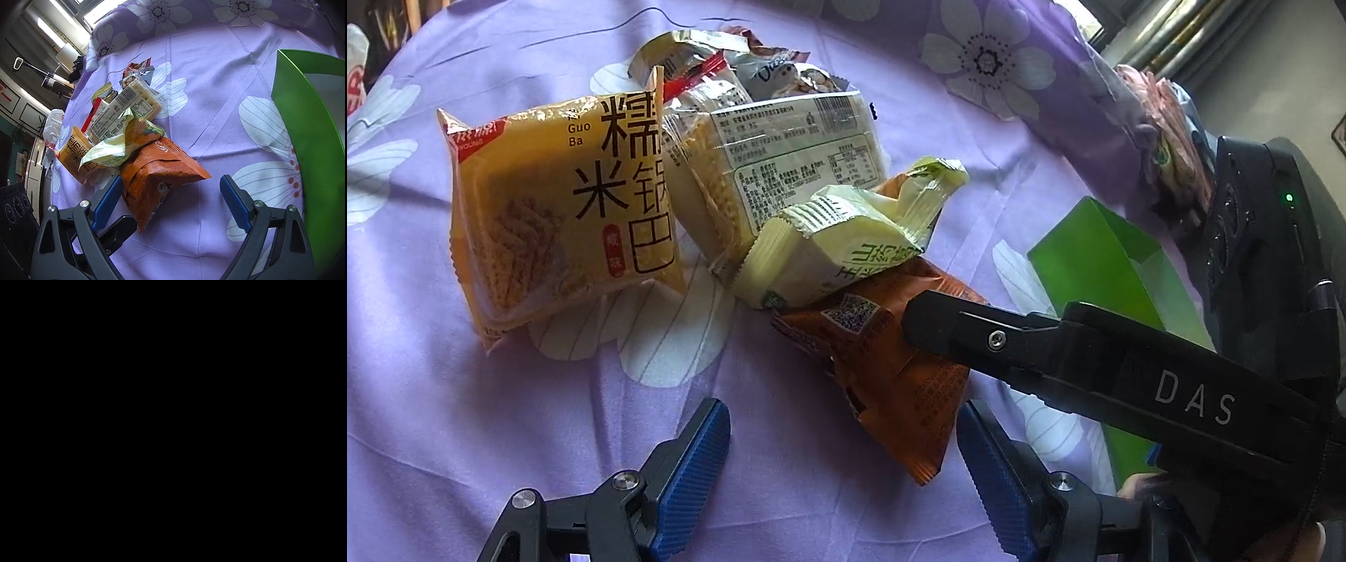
Operator: Which one is more in the foreground, the white label at (113, 114) or the pale yellow-green packet at (120, 142)? Answer in JSON.
Robot: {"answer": "pale yellow-green packet"}
Operator: whether the point at (184, 218) is farther from the viewer than the yellow Guo Ba packet at (73, 159)
Answer in JSON.
Robot: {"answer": false}
Operator: How far away does the point at (179, 66) sit from the point where this was shot in cm? Answer in JSON.
Robot: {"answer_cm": 21.9}
